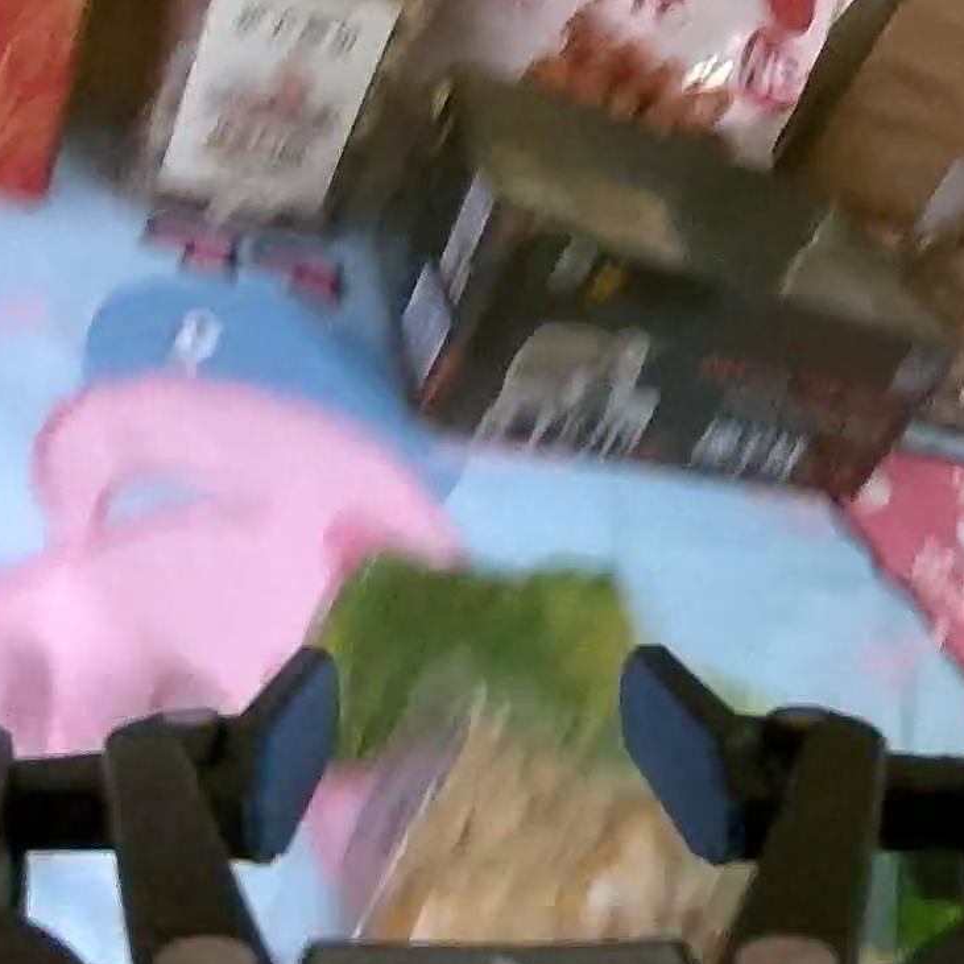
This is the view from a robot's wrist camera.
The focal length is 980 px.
longest extent of the dark box: 216 mm.
the dark box camera range: 287 mm.
